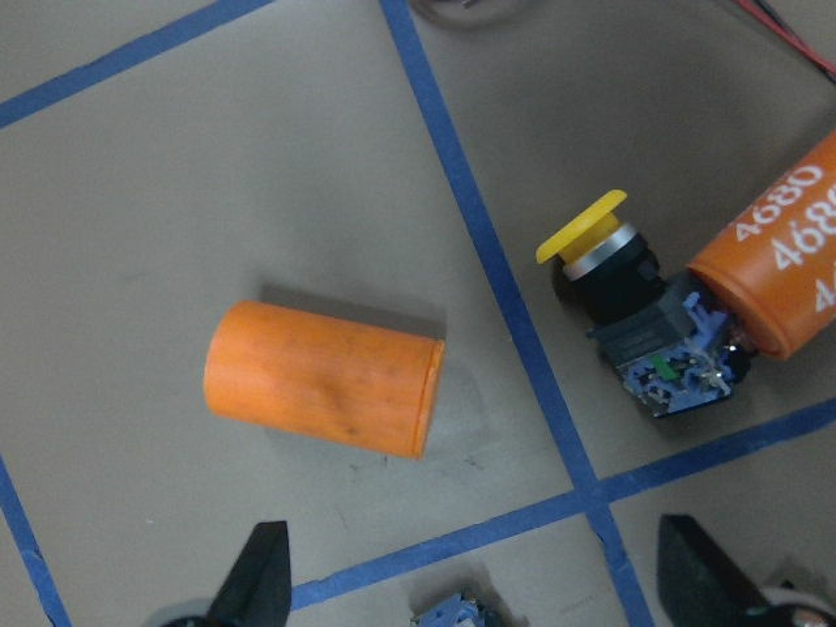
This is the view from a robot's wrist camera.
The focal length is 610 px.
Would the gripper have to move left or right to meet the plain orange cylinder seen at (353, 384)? Left.
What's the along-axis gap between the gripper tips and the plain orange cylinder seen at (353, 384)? 5.3 cm.
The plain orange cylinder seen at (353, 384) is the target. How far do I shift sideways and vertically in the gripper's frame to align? 3.7 cm left; 2.8 cm up.
